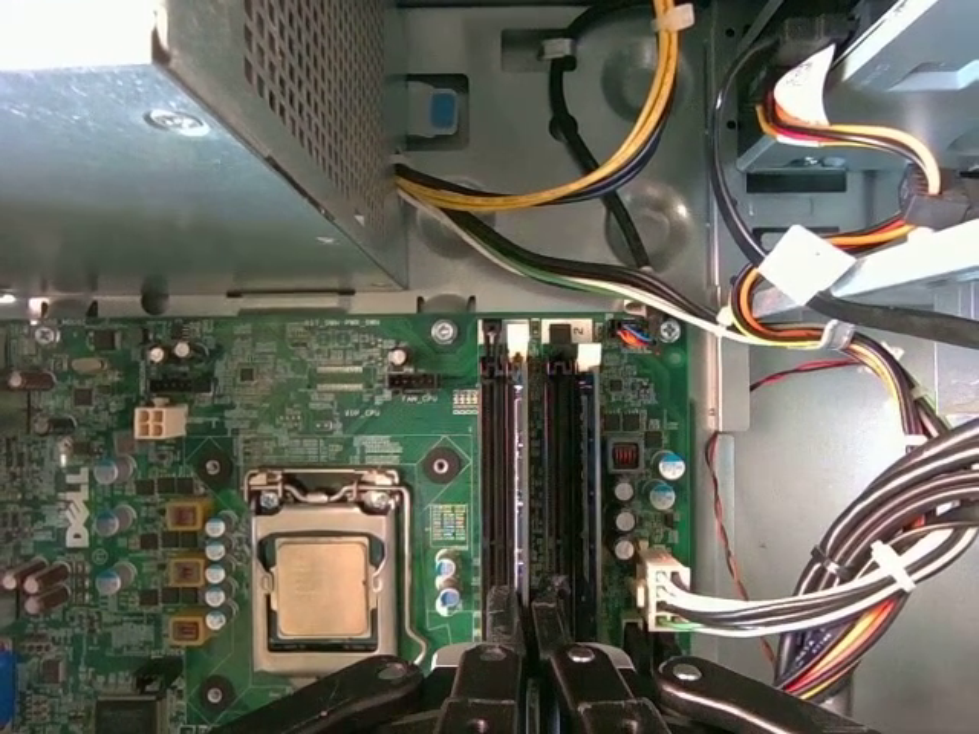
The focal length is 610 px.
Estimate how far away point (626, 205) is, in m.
0.209
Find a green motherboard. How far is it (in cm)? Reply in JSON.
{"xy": [216, 480], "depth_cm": 20.0}
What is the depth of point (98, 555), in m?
0.201
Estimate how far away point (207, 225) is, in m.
0.117
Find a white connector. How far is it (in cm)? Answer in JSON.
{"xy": [658, 566], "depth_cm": 17.4}
